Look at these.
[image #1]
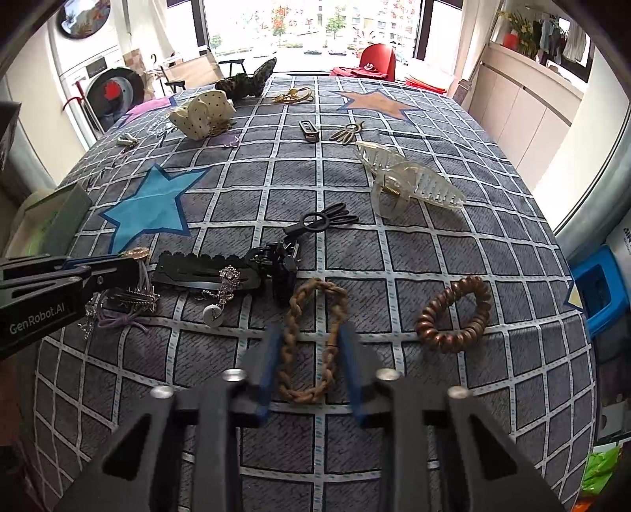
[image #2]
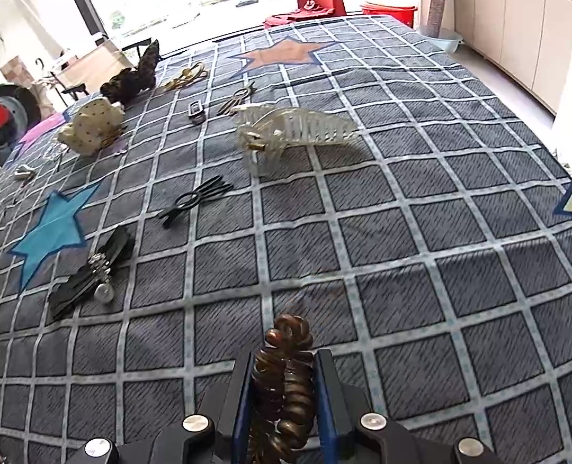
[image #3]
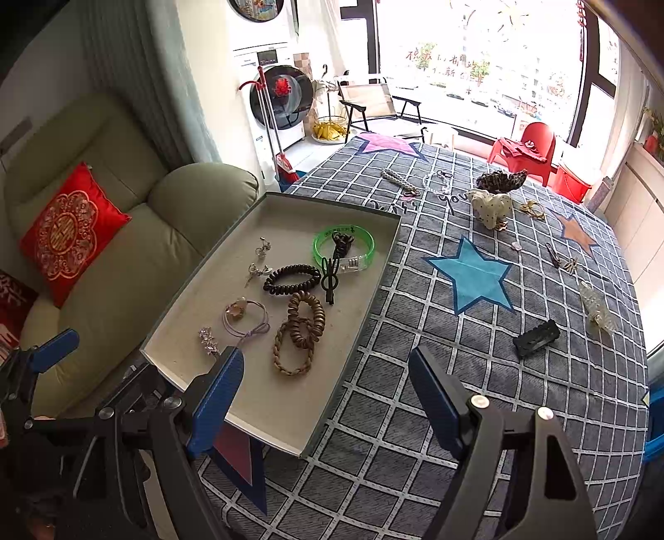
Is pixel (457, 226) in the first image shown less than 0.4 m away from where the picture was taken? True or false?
true
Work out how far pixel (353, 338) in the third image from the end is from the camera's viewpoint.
I'd estimate 0.101 m.
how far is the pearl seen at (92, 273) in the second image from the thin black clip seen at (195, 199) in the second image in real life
Roughly 0.088 m.
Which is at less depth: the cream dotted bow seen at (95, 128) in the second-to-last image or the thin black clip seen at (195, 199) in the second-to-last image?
I'd say the thin black clip.
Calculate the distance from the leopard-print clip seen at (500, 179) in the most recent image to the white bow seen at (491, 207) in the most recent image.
The distance is about 0.119 m.
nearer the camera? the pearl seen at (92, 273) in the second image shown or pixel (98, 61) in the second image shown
It's the pearl seen at (92, 273) in the second image shown.
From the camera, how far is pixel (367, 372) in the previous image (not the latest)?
Maybe 0.127 m.
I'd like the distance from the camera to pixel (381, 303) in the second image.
The depth is 0.147 m.
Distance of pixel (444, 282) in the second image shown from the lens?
Looks like 0.146 m.
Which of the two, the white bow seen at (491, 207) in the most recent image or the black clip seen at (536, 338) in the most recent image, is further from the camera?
My answer is the white bow.
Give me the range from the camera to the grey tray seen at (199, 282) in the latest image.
Estimated at 0.292 m.
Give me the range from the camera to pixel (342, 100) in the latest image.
It's about 1.305 m away.
